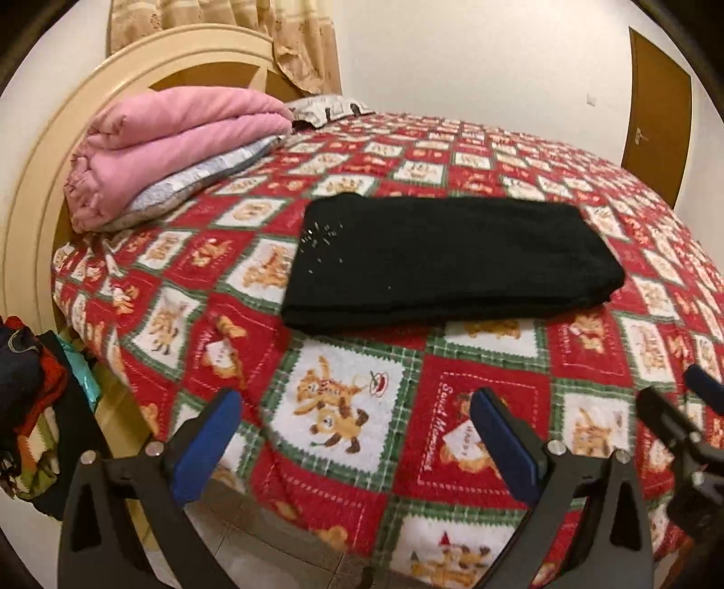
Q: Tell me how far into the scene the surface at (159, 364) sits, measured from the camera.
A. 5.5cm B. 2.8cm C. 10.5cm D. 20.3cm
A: D
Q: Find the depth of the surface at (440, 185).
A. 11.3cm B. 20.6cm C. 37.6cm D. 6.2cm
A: C
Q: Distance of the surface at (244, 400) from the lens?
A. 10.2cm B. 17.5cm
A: B
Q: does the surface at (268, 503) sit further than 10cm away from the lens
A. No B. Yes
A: B
